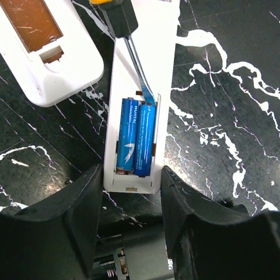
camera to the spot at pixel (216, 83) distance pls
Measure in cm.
about 16.3 centimeters

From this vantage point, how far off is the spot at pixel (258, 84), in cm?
about 16.9 centimeters

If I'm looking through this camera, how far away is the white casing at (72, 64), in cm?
about 12.5 centimeters

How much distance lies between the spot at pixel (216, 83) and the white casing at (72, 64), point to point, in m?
about 0.099 meters

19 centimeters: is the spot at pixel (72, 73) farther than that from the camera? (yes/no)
no

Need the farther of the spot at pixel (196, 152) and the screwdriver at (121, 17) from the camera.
the spot at pixel (196, 152)

